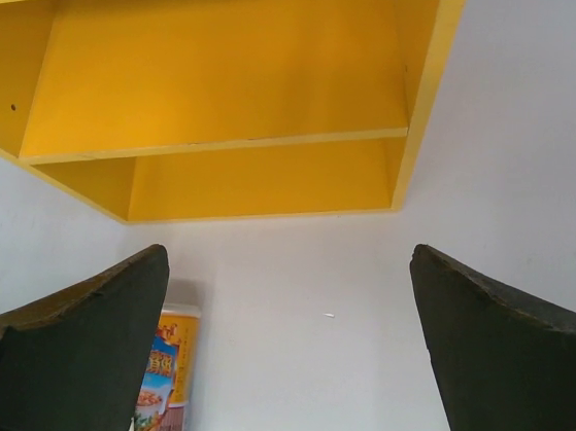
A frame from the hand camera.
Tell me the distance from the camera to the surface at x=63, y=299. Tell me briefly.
Around 9.4 cm.

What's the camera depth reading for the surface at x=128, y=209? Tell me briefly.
Maybe 51.2 cm.

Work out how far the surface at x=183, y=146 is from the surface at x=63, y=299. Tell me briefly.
Best guess: 23.9 cm.

